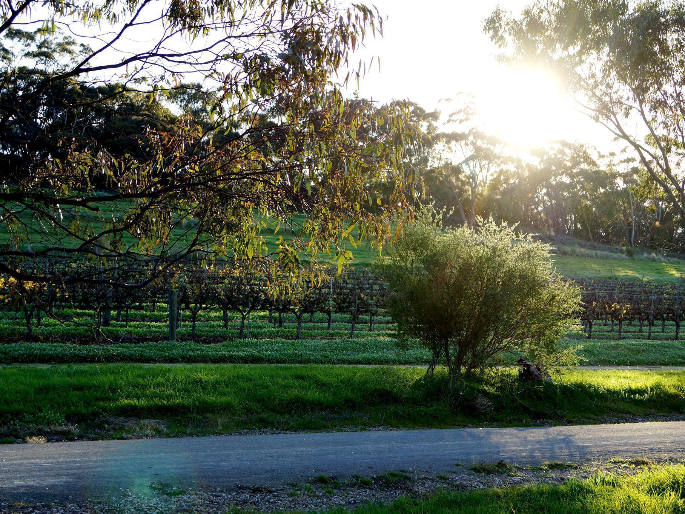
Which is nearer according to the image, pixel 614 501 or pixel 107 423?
pixel 614 501

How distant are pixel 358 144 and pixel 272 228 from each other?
4.30ft

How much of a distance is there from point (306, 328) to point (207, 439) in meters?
12.2

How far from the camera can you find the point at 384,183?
5196 mm

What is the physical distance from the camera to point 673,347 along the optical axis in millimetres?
19674

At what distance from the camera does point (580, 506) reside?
16.2ft

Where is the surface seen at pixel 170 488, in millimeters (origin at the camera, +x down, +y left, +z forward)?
(2089, 1553, 4975)

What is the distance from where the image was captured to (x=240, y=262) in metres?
5.68

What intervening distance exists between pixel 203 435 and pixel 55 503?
116 inches

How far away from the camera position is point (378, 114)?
4591 millimetres

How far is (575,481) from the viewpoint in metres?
5.75

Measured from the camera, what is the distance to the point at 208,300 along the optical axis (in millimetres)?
16607

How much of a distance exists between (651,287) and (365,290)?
19708 millimetres

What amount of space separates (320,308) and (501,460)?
12076 mm

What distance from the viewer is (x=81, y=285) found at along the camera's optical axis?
54.3 ft

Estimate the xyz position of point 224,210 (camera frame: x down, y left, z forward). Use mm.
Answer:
(-425, 1085, 5066)

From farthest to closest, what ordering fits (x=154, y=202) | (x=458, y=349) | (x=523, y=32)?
(x=523, y=32), (x=458, y=349), (x=154, y=202)

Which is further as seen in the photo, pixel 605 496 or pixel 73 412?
pixel 73 412

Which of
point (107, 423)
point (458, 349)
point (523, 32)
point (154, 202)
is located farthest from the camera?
point (523, 32)

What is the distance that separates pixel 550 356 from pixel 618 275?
3484 cm

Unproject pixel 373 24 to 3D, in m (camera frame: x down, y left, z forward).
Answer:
(-1.88, -0.25, 4.46)

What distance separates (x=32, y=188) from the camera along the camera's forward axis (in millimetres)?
4804

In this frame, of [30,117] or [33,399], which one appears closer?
[30,117]
